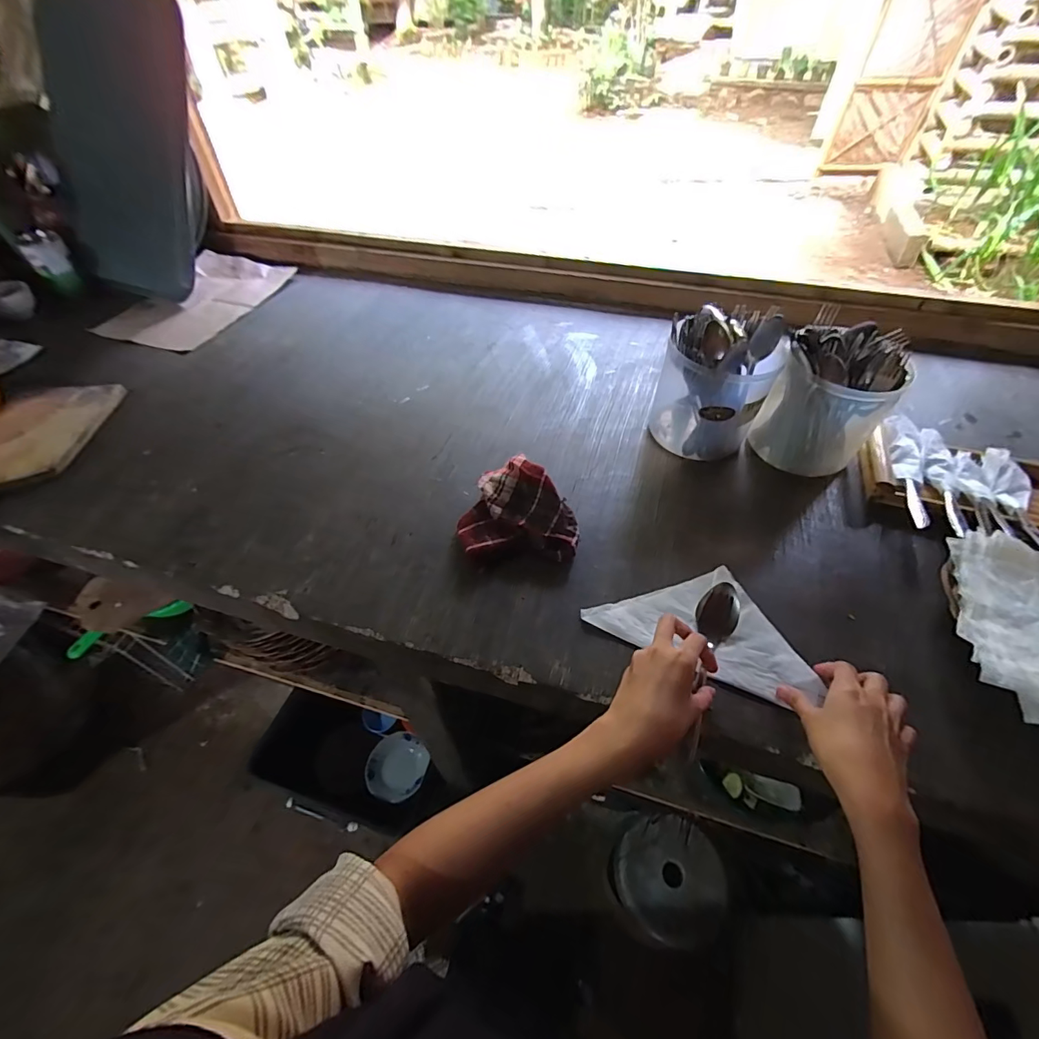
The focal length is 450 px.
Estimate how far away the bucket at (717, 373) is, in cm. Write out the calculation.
Opposite edges: (733, 315), (696, 461)
Actual size ~ 20.0 cm
Size in the image = sqrt((733 - 696)**2 + (461 - 315)**2) = 151 px
Distance = focal length * actual size / size in the image = 450 * 20.0 / 151 = 59.6 cm
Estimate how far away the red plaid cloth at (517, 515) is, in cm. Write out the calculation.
Opposite edges: (456, 526), (578, 526)
Actual size ~ 14.3 cm
Size in the image = 578 - 456 = 122 px
Distance = focal length * actual size / size in the image = 450 * 14.3 / 122 = 52.7 cm
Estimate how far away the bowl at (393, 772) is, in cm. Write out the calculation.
Opposite edges: (397, 731), (397, 804)
Actual size ~ 18.1 cm
Size in the image = 804 - 731 = 73 px
Distance = focal length * actual size / size in the image = 450 * 18.1 / 73 = 111.6 cm
